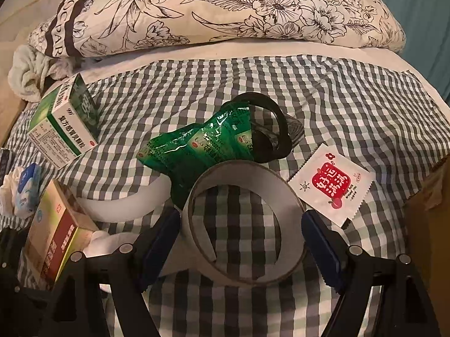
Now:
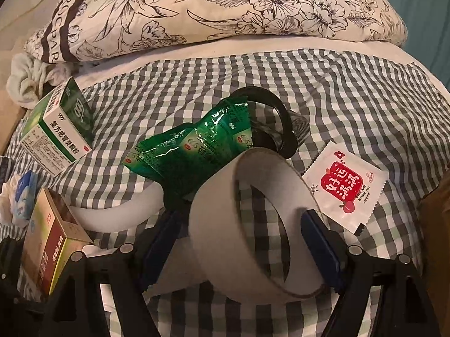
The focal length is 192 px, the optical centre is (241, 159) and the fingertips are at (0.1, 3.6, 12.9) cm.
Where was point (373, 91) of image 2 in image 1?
[366, 98]
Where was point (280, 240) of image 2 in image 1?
[274, 231]
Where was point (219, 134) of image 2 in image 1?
[223, 134]
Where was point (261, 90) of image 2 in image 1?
[260, 96]
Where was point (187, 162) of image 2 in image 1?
[194, 158]
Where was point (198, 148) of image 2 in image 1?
[204, 146]
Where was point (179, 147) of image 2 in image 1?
[187, 144]
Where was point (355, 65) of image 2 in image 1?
[351, 72]
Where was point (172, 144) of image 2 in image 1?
[181, 142]
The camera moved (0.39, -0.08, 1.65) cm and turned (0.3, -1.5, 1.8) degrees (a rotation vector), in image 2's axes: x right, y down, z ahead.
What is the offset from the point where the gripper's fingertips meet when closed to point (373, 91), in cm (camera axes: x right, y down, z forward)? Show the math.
Match in image 1: (366, 98)
Lens distortion: too large to triangulate
Depth by eye ~ 20.1 cm
Right of the camera ~ 17.8 cm
Down from the camera ~ -9.2 cm
From the fingertips = (right, down, depth) - fingertips = (17.8, -9.2, 20.1) - (0.1, 3.6, 12.9) = (17.7, -12.8, 7.2) cm
Is that point where the fingertips would close? no
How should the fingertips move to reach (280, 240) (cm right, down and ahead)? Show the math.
Match in image 1: (274, 231)
Lens distortion: too large to triangulate
Depth by eye ~ 12.0 cm
Right of the camera ~ 2.6 cm
Down from the camera ~ 5.5 cm
From the fingertips = (right, down, depth) - fingertips = (2.6, 5.5, 12.0) - (0.1, 3.6, 12.9) = (2.5, 1.9, -0.9) cm
Is that point where the fingertips would close? maybe
